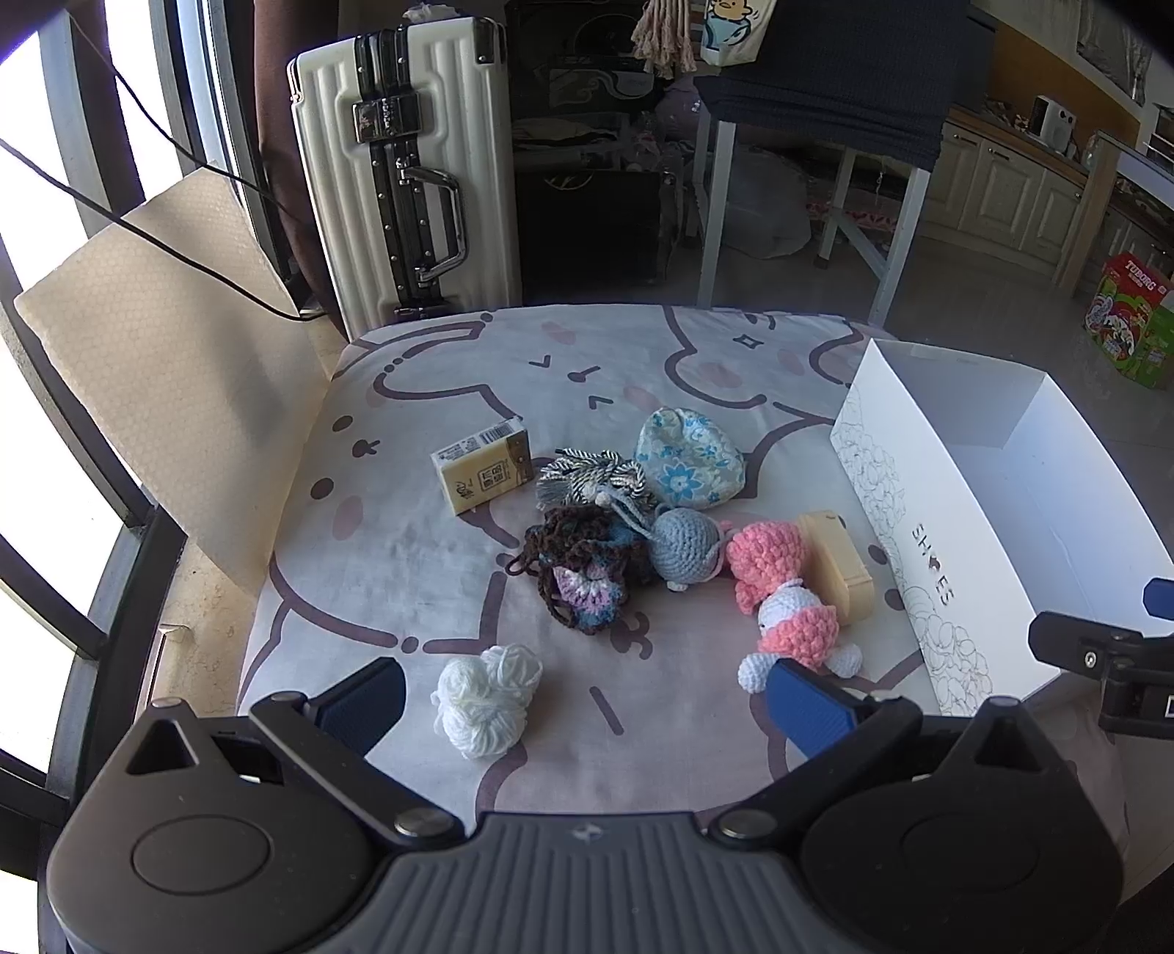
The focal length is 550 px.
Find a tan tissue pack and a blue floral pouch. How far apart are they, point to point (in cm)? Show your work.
Tan tissue pack: at (483, 465), depth ≈ 41.1 cm
Blue floral pouch: at (687, 455), depth ≈ 43.5 cm
Offset across the image ≈ 16.1 cm
Depth offset = 43.5 - 41.1 = 2.4 cm
Total distance = sqrt(offset across the image^2 + depth offset^2) = sqrt(16.1^2 + 2.4^2) = 16.3 cm
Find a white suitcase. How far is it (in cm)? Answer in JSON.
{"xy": [401, 117], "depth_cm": 42.5}
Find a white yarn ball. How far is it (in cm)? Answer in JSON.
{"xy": [483, 693], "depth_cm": 30.0}
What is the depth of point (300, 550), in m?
0.419
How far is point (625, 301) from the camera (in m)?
0.956
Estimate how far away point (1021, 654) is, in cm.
24.4
